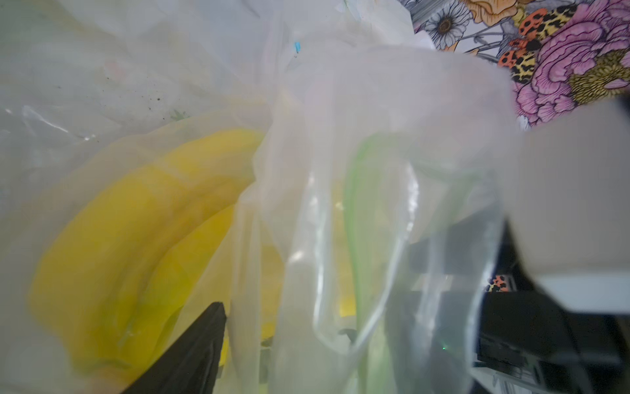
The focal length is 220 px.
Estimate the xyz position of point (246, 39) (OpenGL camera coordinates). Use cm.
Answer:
(-7.5, 17.1, -26.8)

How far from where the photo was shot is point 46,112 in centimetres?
15.3

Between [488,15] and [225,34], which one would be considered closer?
[225,34]

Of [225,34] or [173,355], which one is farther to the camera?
[225,34]

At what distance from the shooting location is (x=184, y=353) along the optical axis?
6.8 centimetres

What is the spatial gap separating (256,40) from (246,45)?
0.057 ft

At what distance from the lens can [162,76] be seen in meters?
0.204

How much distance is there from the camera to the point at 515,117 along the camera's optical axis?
57.4cm

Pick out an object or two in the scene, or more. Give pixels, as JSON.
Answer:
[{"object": "banana", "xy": [136, 238]}]

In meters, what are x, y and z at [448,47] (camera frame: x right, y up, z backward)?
(0.428, 0.410, -0.673)

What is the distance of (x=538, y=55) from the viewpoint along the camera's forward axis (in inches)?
21.05

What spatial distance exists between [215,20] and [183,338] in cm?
29.0

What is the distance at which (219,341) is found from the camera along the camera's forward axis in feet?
0.296

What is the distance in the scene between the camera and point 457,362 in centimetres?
13.7

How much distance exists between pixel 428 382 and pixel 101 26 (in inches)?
11.66

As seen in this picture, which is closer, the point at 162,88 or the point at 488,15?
the point at 162,88

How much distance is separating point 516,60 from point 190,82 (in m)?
0.765

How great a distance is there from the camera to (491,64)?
599 mm
